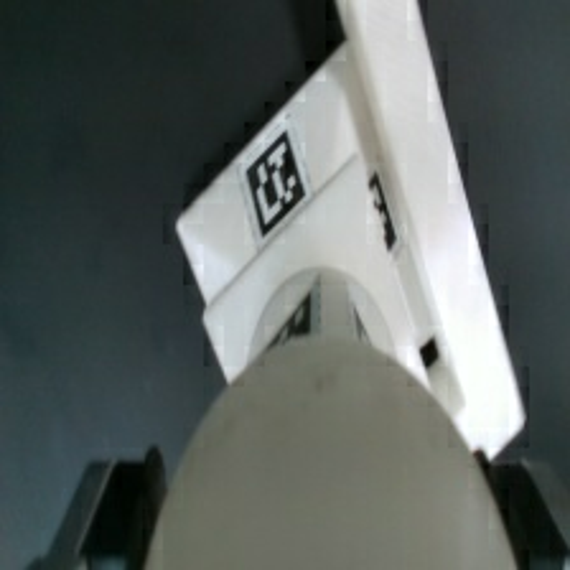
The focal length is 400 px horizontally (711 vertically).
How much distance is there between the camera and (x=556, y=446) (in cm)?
21.1

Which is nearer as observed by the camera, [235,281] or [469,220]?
[235,281]

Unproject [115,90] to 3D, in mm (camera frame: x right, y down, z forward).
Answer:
(-76, -47, 176)

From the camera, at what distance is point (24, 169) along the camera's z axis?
0.591 feet

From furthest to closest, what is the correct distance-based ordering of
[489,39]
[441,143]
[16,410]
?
[16,410] → [489,39] → [441,143]

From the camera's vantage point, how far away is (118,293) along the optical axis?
0.191m

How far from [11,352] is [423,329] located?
0.196 meters

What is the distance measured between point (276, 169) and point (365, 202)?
0.180ft

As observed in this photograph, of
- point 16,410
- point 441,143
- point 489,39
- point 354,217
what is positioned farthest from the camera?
point 16,410

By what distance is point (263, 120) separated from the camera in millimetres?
181

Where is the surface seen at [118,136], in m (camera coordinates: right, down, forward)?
(-0.076, -0.036, 0.180)

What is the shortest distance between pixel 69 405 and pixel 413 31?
18.3 cm

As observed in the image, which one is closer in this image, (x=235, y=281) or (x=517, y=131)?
(x=235, y=281)

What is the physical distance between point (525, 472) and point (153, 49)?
0.528 feet

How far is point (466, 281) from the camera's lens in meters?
0.164

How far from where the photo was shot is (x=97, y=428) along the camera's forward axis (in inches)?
7.93

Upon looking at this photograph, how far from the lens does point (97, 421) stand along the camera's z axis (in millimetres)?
201

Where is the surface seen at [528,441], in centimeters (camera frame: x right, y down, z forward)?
(12.4, 4.7, 21.0)

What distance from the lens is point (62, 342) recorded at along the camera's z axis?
0.194 m

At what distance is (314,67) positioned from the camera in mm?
178

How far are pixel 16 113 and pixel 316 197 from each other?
0.141 m

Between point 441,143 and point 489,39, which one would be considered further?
point 489,39

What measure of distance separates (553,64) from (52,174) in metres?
0.227
